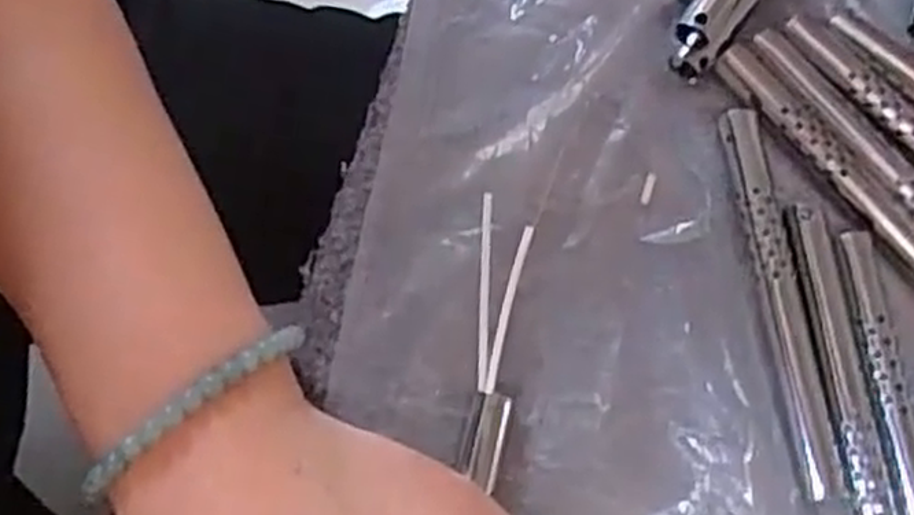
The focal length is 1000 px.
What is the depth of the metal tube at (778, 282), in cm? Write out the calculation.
Endpoints: (733, 106), (825, 502)
Physical size ≈ 11.6 cm
Size in the image = √((825 − 733)² + (502 − 106)²) = 407 px
Distance = focal length × physical size / size in the image = 1000 × 11.6 / 407 = 28.5 cm
